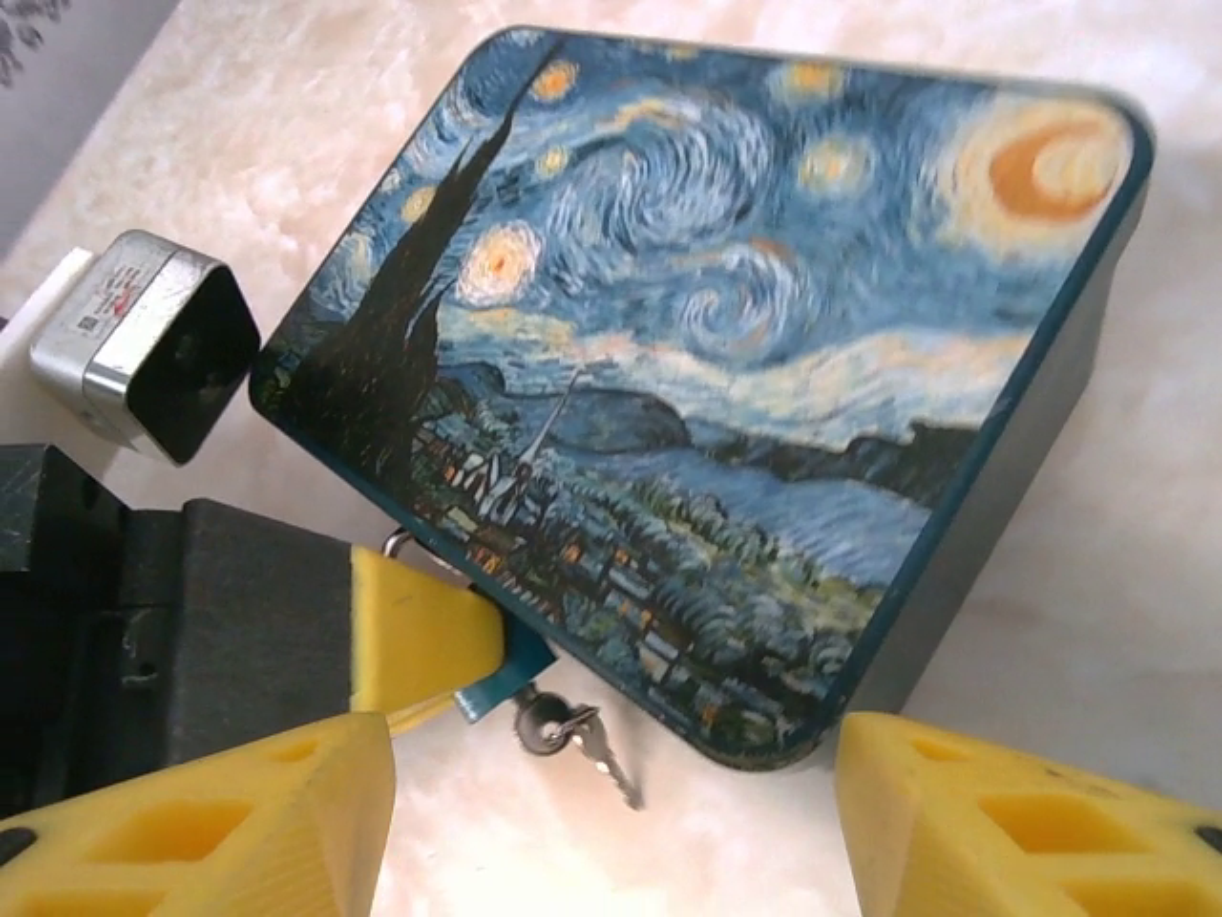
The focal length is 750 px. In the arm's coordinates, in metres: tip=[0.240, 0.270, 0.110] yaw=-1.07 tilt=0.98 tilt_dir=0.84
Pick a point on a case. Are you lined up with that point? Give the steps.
Case: pixel (701, 342)
Going straight down, the gripper lands at: (804, 786)
Error right in the image: about 0.006 m (measured parallel to the ground, though from here the point appears left of the landing spot)
Error up in the image: about 0.074 m
Image right, in the arm's axes = (cos(yaw), sin(yaw)) = (cos(-1.07), sin(-1.07)) = (0.480, -0.877)
Image up, in the arm's axes = (-sin(yaw), cos(yaw)) = (0.877, 0.480)
Move = error right * image right + error up * image up = 0.006 * (0.480, -0.877) + 0.074 * (0.877, 0.480) = (0.068, 0.030) m
Target = tip + move = (0.240, 0.270) + (0.068, 0.030) = (0.308, 0.300) m
Length of the move = sqrt(0.068^2 + 0.030^2) = 0.074 m
Lined up (within 0.02 m)? 0.074 >= 0.02, so no
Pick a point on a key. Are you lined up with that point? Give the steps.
Key: pixel (596, 734)
Going straight down, the gripper lands at: (804, 786)
Error right in the image: about -0.051 m
Error up in the image: about 0.013 m
Image right, in the arm's axes = (cos(yaw), sin(yaw)) = (cos(-1.07), sin(-1.07)) = (0.480, -0.877)
Image up, in the arm's axes = (-sin(yaw), cos(yaw)) = (0.877, 0.480)
Move = error right * image right + error up * image up = -0.051 * (0.480, -0.877) + 0.013 * (0.877, 0.480) = (-0.013, 0.051) m
Target = tip + move = (0.240, 0.270) + (-0.013, 0.051) = (0.227, 0.321) m
Length of the move = sqrt((-0.013)^2 + 0.051^2) = 0.053 m
Lined up (within 0.02 m)? 0.053 >= 0.02, so no
